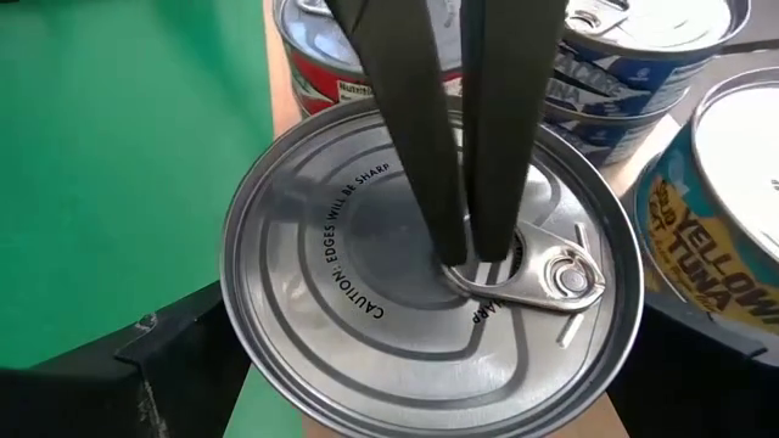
**Question:** Point the gripper at the yellow tuna tin at (x=724, y=231): going by the camera picture, up or down? Tell me briefly.
**Answer:** Up in the wrist-cam view.

**Question:** Identify whether the end effector should move up or down in the wrist image to point at the red tin at (x=324, y=67). Tell me briefly.
**Answer:** Go up to aim at the red tin at (x=324, y=67).

**Question:** How far is the red tin at (x=324, y=67) in front of your fingers, counting only the direction they point? Tell me briefly.
**Answer:** Still 4.4 cm.

**Question:** What distance is the yellow tuna tin at (x=724, y=231) from the camera at? Tell me briefly.
**Answer:** The depth is 9.4 cm.

**Question:** Looking down from my wrist, is the yellow tuna tin at (x=724, y=231) off to my left?
**Answer:** no

**Question:** Side of the red tin at (x=324, y=67) with respect to the end effector: left or right? Tell me briefly.
**Answer:** Looks like left.

